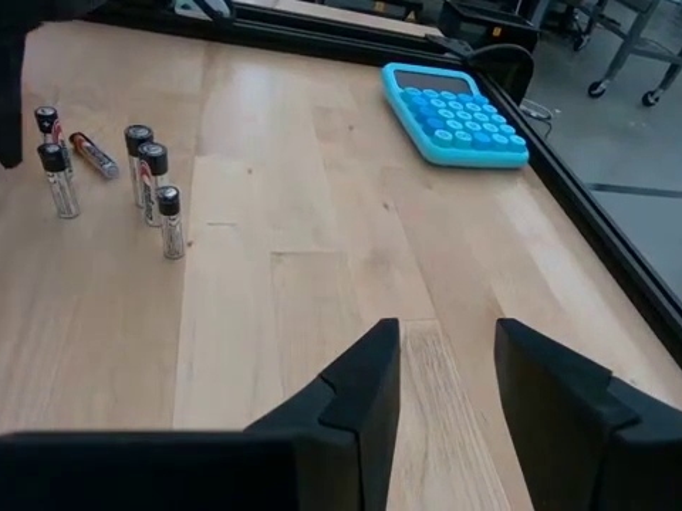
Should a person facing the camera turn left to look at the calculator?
yes

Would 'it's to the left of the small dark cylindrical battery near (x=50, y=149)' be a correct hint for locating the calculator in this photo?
no

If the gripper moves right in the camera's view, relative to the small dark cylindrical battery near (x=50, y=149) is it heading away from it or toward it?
away from it

